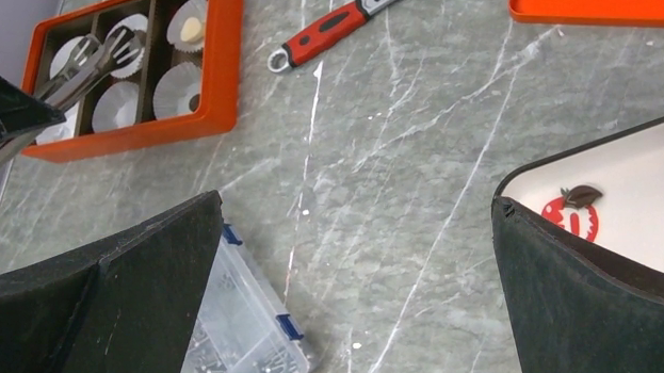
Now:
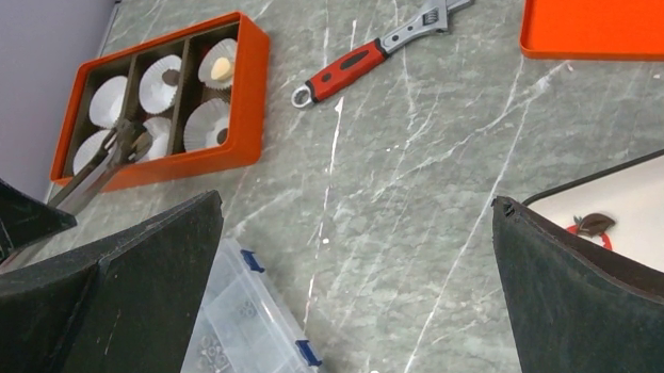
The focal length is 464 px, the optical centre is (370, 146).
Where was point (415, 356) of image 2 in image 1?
[398, 328]
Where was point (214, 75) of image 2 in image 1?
[184, 36]
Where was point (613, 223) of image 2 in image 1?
[600, 195]
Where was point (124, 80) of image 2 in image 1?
[86, 41]
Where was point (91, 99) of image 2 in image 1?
[50, 62]
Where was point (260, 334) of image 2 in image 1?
[239, 307]
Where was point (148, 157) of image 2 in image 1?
[116, 124]
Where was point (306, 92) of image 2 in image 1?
[283, 55]
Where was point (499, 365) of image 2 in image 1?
[482, 336]
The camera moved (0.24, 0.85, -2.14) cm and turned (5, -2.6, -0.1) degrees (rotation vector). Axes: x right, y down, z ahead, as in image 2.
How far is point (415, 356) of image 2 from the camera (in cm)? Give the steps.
Same point in image 1: (398, 328)
Lens distortion: small
With the camera's turn undone = (398, 328) rotated by (-5, 2.6, 0.1) degrees = (420, 377)
Shift in y = 377 - 356 = 21 px
Pixels from centre = 377 - 146 = 231 px
Depth = (focal length * move down - pixels from centre * move ahead) / shift = (464 * 0.85 - 231 * (-2.14)) / 21 = (394.4 - (-494.34)) / 21 = 888.74 / 21 = 42.3 cm
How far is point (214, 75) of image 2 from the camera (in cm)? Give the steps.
Same point in image 1: (184, 36)
Lens distortion: small
With the camera's turn undone = (184, 36) rotated by (-5, 2.6, 0.1) degrees = (211, 79)
Shift in y = 79 - 75 = 4 px, too small to triangulate
Estimated depth: about 63.5 cm
